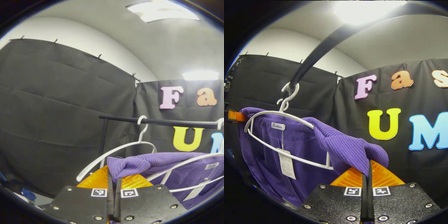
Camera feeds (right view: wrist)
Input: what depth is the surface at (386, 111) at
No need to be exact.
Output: About 78 cm.
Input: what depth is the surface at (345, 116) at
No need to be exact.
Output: About 117 cm.
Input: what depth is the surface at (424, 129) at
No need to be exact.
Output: About 46 cm.
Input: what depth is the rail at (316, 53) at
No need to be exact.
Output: About 10 cm.
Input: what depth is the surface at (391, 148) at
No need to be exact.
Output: About 62 cm.
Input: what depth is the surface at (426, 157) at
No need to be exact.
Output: About 38 cm.
